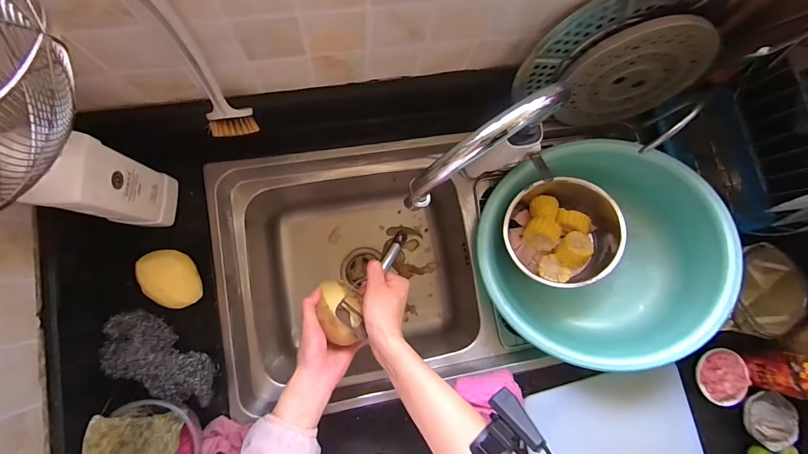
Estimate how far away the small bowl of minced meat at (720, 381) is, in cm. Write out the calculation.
Edge pixels: (723, 347), (723, 406)
Physical span ≈ 10.2 cm
Span in pixels = 406 - 347 = 59 px
Focal length ≈ 360 px
Distance = focal length × physical span / span in pixels = 360 × 10.2 / 59 = 62.2 cm
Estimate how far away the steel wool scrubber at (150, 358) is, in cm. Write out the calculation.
Edge pixels: (102, 330), (213, 384)
Physical span ≈ 17.8 cm
Span in pixels = √((213 - 102)² + (384 - 330)²) = 123 px
Distance = focal length × physical span / span in pixels = 360 × 17.8 / 123 = 52.1 cm
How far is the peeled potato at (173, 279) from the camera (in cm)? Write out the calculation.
Edge pixels: (135, 278), (201, 278)
Physical span ≈ 9.7 cm
Span in pixels = 201 - 135 = 66 px
Distance = focal length × physical span / span in pixels = 360 × 9.7 / 66 = 52.9 cm
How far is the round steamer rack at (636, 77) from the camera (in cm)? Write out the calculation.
Edge pixels: (553, 114), (720, 37)
Physical span ≈ 29.2 cm
Span in pixels = √((720 - 553)² + (114 - 37)²) = 184 px
Distance = focal length × physical span / span in pixels = 360 × 29.2 / 184 = 57.1 cm
